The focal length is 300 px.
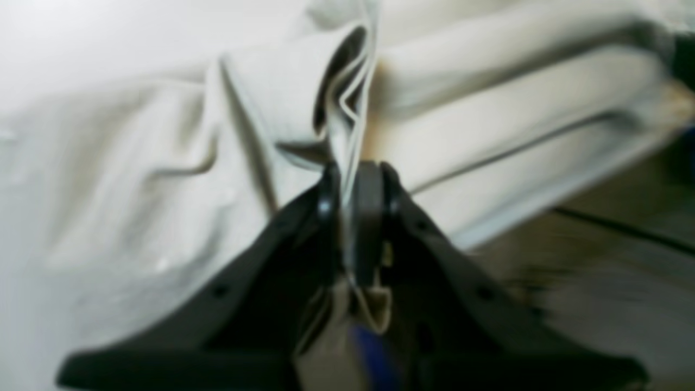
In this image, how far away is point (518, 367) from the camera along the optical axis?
0.042 meters

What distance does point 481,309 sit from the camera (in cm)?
5.9

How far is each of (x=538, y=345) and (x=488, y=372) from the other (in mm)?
19

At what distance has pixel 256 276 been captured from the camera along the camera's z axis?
0.067m

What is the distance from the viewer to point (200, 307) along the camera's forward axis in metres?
0.060

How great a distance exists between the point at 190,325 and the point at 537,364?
5.9cm

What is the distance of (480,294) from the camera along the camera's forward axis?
6.4 cm

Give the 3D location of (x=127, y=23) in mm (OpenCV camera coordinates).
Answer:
(-85, -66, 109)

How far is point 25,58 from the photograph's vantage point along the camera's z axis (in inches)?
4.00

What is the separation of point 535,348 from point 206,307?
6.3 centimetres

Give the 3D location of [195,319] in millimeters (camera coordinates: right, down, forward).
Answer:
(-31, 23, 57)

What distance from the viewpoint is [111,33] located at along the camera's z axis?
109 millimetres

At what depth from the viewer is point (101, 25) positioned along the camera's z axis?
10.7 centimetres

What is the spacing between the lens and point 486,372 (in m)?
0.041

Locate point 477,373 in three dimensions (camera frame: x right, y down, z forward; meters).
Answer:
(0.017, 0.024, 0.041)

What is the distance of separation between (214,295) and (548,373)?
0.061m

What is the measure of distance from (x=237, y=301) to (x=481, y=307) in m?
0.050
